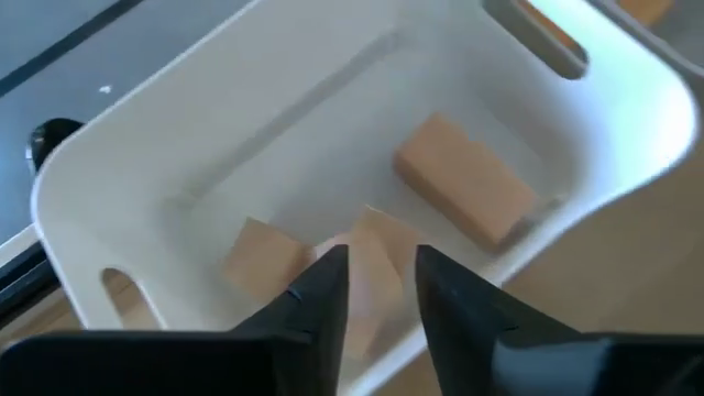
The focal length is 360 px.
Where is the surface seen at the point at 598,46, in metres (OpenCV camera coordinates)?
(0.087, -0.055, 0.125)

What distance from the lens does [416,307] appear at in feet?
0.587

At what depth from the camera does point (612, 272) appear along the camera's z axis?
0.173m

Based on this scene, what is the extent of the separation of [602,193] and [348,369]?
0.440 feet

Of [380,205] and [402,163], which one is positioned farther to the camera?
[380,205]

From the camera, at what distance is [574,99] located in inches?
5.83

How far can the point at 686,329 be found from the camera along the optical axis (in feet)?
0.538

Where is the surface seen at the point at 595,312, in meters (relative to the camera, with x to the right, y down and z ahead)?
(0.116, 0.054, 0.170)

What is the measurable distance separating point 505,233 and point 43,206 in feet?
0.596

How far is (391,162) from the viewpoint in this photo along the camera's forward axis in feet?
0.647

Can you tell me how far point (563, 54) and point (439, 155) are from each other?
0.205ft

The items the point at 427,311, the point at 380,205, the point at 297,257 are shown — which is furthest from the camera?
the point at 380,205

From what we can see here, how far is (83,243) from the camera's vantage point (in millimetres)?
140

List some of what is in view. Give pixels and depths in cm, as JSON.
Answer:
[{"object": "light wood block", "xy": [374, 235], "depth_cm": 16.2}]

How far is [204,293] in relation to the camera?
19.2 centimetres

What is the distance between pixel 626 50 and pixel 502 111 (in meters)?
0.078

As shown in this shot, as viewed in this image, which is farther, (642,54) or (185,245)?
(185,245)

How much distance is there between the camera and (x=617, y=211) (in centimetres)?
18.0
